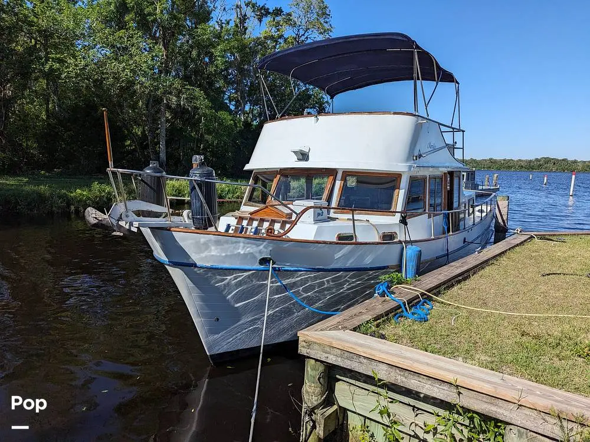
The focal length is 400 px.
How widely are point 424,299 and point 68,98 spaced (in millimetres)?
33660

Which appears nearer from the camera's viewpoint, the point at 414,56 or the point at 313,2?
the point at 414,56

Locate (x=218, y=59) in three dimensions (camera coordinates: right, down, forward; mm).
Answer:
(-6150, -13036, 32031)

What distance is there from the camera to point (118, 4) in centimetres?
2942

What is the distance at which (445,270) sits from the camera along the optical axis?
22.8 feet

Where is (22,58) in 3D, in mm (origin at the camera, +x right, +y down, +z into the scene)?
(-16871, -10071, 24656)

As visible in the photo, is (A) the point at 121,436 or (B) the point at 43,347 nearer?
(A) the point at 121,436

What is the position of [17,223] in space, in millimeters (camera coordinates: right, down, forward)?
(-12138, 90, 17438)

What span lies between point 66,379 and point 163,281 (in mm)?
5098

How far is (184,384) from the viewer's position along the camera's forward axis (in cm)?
620

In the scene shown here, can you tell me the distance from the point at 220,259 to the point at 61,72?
2648cm

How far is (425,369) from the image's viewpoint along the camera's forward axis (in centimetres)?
345

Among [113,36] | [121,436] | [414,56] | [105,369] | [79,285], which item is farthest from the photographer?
[113,36]

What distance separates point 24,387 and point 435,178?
27.7ft

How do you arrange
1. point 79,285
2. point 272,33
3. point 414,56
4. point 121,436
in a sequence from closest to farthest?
point 121,436 < point 414,56 < point 79,285 < point 272,33

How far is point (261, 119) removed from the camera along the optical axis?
1660 inches

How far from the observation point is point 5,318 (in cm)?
813

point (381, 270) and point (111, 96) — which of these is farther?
point (111, 96)

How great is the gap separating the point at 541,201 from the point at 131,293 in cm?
4059

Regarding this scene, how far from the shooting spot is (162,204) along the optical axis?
640 cm

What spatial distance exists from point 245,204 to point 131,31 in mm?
25231

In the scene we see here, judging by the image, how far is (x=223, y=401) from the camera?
5.81 metres

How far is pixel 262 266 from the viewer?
580 centimetres
